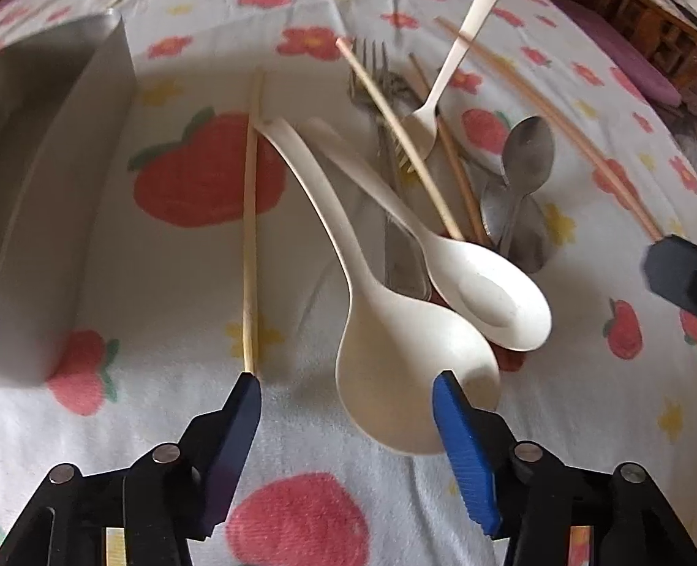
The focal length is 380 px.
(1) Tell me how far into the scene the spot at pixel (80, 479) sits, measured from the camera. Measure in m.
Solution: 0.060
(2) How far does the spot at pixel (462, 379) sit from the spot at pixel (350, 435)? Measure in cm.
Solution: 4.5
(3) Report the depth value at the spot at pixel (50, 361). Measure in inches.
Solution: 4.4
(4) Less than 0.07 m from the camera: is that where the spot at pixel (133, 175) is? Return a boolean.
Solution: false
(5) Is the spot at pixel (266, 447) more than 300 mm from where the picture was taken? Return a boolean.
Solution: false
